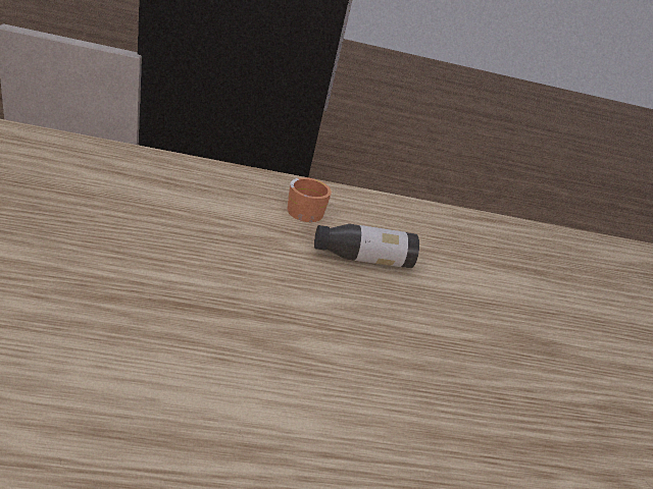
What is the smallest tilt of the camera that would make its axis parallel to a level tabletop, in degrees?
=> Approximately 33°
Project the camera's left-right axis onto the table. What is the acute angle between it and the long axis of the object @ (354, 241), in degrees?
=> Approximately 4°
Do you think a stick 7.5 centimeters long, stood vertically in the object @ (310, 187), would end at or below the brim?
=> No
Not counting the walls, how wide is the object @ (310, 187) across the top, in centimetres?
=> Approximately 4.8 centimeters
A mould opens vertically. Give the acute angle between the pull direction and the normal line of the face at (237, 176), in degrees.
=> Approximately 0°
